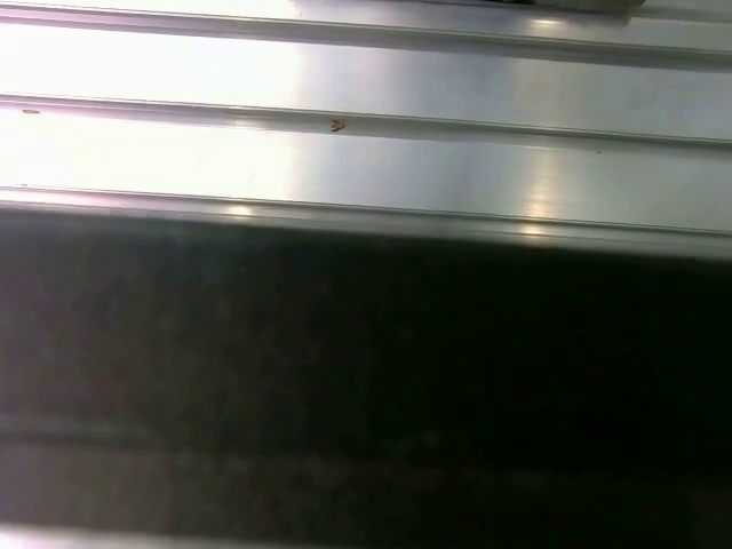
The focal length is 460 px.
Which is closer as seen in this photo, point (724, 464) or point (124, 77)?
point (724, 464)

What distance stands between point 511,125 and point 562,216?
0.04 meters

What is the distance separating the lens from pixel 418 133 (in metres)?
0.19

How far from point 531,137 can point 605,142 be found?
3.2 cm

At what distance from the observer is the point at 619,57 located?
19.3cm

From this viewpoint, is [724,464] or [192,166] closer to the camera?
[724,464]

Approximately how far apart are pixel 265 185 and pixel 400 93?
0.07 m

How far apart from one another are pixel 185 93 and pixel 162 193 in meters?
0.04

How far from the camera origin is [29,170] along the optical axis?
0.19m

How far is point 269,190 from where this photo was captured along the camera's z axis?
0.19 metres

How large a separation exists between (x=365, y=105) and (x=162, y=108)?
0.09 m

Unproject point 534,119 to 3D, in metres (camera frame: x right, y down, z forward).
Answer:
(0.073, -0.068, 0.192)

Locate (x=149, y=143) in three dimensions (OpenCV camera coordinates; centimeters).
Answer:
(-9.2, -5.9, 19.4)

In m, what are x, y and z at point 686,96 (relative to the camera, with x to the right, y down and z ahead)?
(0.138, -0.078, 0.192)

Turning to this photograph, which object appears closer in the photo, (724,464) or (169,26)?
(724,464)

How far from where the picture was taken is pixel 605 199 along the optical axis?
193 millimetres

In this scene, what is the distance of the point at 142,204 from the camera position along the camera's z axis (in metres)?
0.19

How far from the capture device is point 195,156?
0.19 meters

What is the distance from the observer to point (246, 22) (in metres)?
0.20

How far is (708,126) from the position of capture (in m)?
0.19

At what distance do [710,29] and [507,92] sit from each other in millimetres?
93
